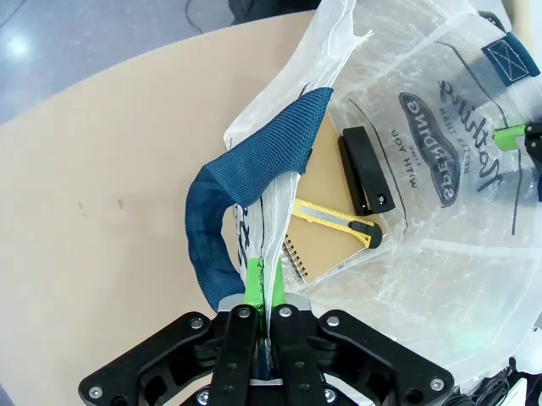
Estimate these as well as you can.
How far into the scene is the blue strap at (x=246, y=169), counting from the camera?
Depth: 138 millimeters.
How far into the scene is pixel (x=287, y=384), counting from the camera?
Depth: 73 millimeters.
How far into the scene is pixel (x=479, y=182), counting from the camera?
Depth: 249 millimeters.
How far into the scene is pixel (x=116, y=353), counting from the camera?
Depth: 359 millimeters.
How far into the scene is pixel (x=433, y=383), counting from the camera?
Depth: 69 millimeters.
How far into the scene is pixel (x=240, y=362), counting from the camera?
Depth: 81 millimeters.
